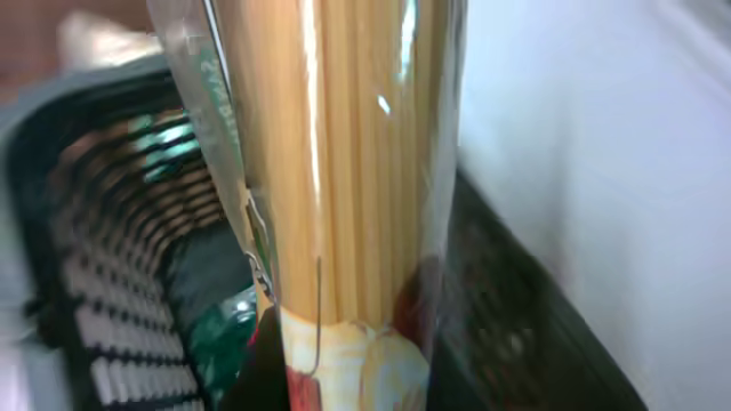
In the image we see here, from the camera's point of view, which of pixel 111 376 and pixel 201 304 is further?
pixel 201 304

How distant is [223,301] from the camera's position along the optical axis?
16.87 inches

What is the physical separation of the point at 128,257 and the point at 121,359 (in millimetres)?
135

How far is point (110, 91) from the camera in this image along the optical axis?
281 mm

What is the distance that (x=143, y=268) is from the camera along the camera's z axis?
0.39m

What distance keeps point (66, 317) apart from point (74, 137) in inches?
5.53

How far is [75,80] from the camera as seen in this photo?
0.27m

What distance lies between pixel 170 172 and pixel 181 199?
0.146 feet

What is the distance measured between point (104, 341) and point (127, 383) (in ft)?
0.10

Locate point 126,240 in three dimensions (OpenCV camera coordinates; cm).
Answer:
(-23.1, 3.6, 36.0)

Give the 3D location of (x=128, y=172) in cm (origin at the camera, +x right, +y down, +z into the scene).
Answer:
(-21.2, -2.8, 33.4)

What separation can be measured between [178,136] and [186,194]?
0.274 feet

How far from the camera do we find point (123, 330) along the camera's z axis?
0.28 metres

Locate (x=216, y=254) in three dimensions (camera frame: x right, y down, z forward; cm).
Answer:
(-17.8, 6.1, 45.1)

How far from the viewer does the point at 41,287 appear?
204mm

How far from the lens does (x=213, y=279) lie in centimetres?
44.0

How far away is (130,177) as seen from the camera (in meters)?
0.34

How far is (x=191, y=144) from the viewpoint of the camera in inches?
14.30

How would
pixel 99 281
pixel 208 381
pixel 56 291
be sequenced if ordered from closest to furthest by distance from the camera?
pixel 56 291 < pixel 99 281 < pixel 208 381

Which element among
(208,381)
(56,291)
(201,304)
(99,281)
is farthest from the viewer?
(201,304)

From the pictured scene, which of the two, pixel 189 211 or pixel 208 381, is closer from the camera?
pixel 208 381

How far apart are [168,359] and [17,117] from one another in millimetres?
227

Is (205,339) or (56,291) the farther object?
(205,339)
